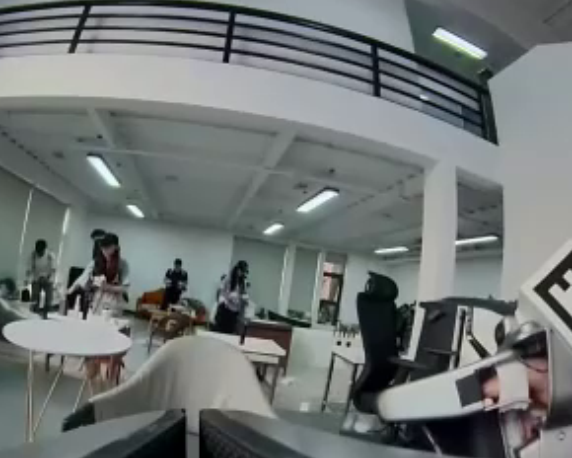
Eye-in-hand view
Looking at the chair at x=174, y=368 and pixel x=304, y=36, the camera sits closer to the chair at x=174, y=368.
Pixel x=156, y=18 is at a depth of two hundred fifty-four centimetres.
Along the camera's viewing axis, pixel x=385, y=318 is one hundred ninety centimetres out.
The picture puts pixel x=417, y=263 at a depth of six hundred four centimetres.
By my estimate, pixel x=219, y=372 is seventy-four centimetres from the camera.
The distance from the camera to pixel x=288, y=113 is two hundred fifty-one centimetres.
